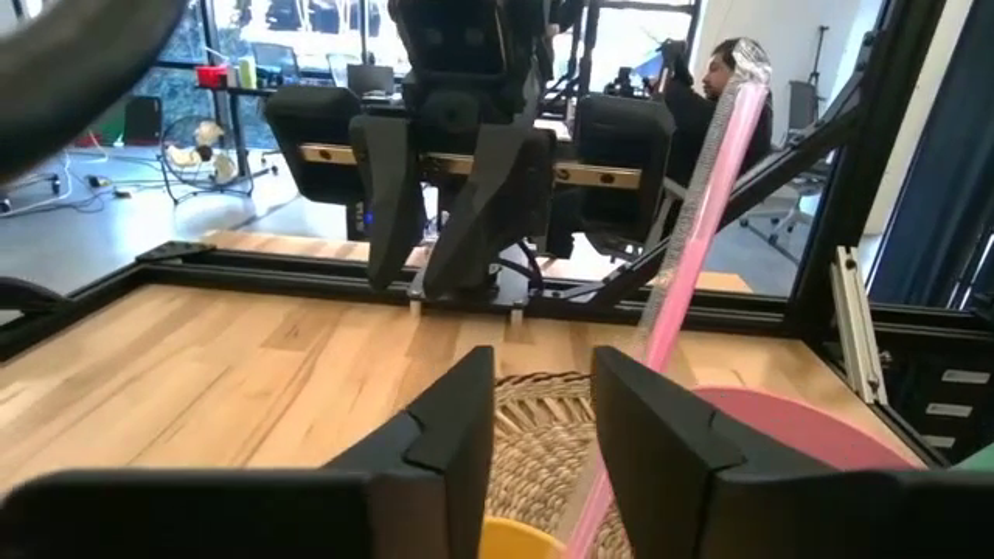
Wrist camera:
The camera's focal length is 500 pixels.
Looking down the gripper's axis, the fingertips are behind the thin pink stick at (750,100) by 4.5 cm.
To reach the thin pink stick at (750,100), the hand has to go right.
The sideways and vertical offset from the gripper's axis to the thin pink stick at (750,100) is 5.6 cm right and 5.6 cm up.
